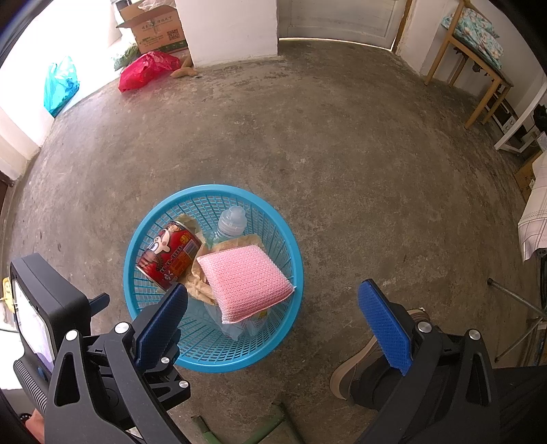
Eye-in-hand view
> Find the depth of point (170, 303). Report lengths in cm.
About 9.1 centimeters.
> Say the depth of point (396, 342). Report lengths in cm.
Roughly 6.4 centimeters.
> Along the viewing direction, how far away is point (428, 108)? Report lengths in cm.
Maybe 65.4 centimeters.
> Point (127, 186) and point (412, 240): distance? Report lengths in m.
Looks like 0.837 meters.
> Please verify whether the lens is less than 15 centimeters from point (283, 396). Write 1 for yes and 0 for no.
0
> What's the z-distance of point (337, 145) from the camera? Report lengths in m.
That's 0.562 meters.
